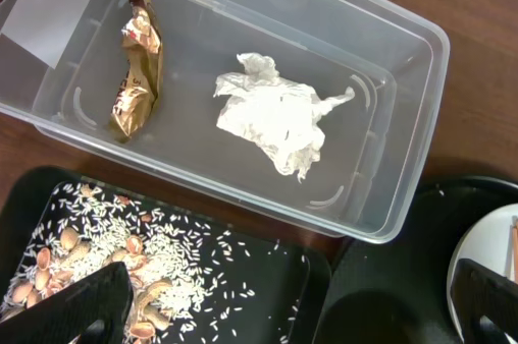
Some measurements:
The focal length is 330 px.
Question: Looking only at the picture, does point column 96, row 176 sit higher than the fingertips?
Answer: Yes.

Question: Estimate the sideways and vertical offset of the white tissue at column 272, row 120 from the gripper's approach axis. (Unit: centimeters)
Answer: Move the gripper 1.9 cm left and 2.6 cm down.

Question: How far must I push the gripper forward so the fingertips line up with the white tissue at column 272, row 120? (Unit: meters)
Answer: Around 0.214 m to go.

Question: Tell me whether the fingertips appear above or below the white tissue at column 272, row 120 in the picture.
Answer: In the picture, the fingertips are below the white tissue at column 272, row 120.

